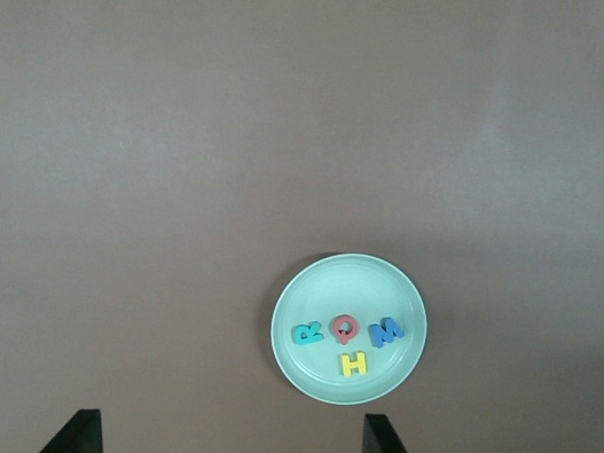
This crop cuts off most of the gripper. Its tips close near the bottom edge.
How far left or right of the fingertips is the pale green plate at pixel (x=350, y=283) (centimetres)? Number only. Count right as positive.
12.4
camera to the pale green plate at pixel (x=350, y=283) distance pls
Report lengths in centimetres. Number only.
57.6
